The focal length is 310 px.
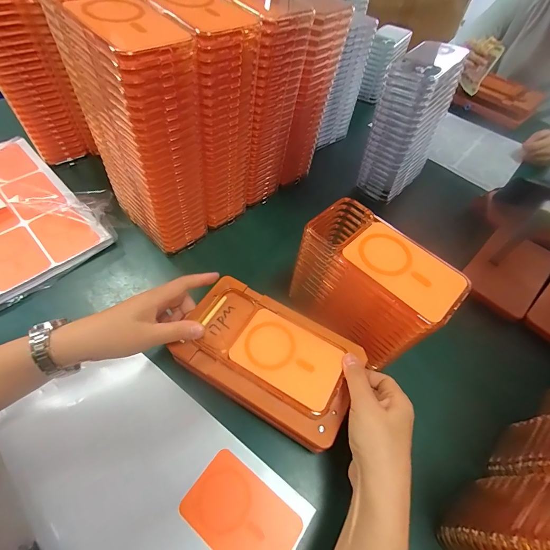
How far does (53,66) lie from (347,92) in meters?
0.525

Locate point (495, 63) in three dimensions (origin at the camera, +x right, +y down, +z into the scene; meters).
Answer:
(0.506, -0.484, 0.705)

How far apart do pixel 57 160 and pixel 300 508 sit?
696 mm

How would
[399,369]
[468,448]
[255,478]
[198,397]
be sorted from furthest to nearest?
[399,369], [468,448], [198,397], [255,478]

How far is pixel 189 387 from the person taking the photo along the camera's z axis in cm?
36.8

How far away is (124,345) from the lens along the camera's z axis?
0.304 metres

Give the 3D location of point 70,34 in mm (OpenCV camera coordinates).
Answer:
(-199, -233, 298)

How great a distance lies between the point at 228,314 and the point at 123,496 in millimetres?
202

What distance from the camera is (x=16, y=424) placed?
0.336m

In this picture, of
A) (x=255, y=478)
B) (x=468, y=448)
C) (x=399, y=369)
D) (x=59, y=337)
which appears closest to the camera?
(x=59, y=337)

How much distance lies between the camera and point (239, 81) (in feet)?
1.144

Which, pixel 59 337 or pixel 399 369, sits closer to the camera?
pixel 59 337

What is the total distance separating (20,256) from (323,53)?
0.534 meters

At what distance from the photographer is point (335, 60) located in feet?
1.455

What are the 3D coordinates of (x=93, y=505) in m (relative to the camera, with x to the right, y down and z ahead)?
(-0.172, 0.219, 0.292)

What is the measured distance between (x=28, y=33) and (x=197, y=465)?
0.626 meters

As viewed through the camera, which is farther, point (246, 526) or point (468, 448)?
point (468, 448)

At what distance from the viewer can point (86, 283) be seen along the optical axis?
1.506 feet

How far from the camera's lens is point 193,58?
294 millimetres

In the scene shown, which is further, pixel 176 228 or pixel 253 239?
pixel 253 239

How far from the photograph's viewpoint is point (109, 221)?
488 millimetres

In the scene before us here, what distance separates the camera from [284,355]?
324 millimetres

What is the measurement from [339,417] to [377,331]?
99mm
